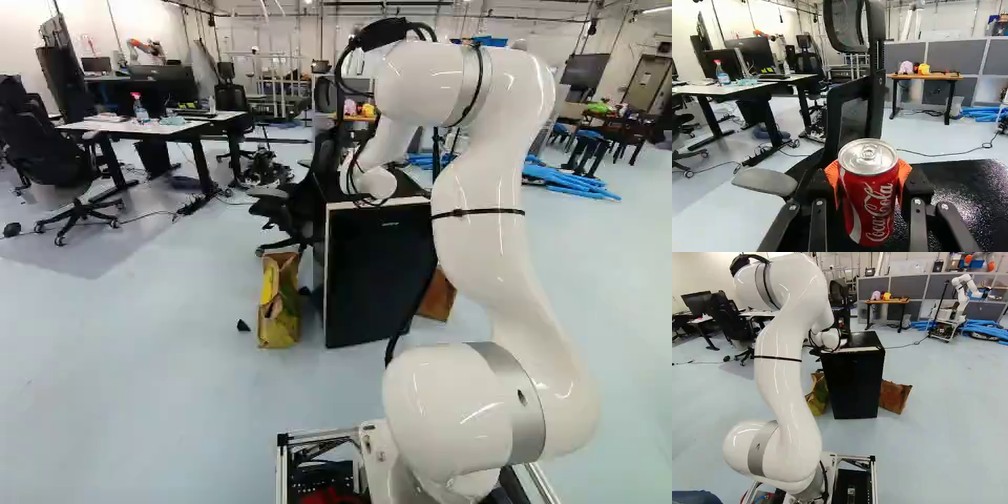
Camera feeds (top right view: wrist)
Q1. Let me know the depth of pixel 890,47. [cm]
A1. Maybe 271.8 cm.

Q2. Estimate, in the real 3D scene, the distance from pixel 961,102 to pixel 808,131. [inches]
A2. I'd say 95.5 in.

